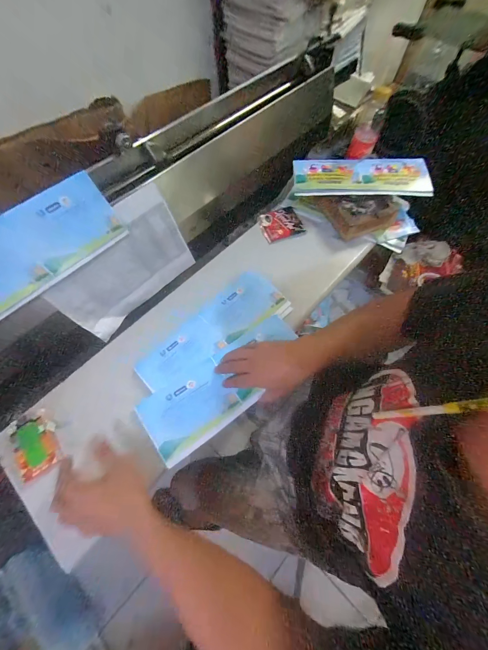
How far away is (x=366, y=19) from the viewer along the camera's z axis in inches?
39.75

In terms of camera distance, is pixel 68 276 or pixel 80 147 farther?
pixel 80 147

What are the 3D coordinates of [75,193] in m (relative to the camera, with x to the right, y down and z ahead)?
(-0.285, -0.224, 0.432)

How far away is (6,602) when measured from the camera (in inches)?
26.90

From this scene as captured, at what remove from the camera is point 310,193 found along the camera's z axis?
0.586 m

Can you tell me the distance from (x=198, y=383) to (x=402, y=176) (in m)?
0.652

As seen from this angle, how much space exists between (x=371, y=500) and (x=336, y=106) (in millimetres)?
1386

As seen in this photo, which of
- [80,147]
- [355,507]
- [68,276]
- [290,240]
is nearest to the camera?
[355,507]

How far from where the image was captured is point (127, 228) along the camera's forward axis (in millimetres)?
496

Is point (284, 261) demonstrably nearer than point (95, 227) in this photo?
No

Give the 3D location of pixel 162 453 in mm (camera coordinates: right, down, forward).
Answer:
(-132, 208, 412)

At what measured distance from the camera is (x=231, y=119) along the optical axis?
1.918 ft

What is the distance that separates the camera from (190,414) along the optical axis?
437mm

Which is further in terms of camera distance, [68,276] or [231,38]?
[231,38]

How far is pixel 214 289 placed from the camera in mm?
532

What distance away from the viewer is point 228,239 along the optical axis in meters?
0.770

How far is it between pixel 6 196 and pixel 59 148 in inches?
8.90

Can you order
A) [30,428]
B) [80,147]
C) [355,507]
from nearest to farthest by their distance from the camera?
1. [355,507]
2. [30,428]
3. [80,147]

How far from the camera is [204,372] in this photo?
1.526 feet

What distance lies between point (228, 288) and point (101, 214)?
269 mm

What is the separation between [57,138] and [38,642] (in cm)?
141.1

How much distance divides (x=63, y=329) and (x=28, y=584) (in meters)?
0.824

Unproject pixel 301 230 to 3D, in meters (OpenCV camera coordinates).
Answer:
(0.136, -0.226, 0.605)
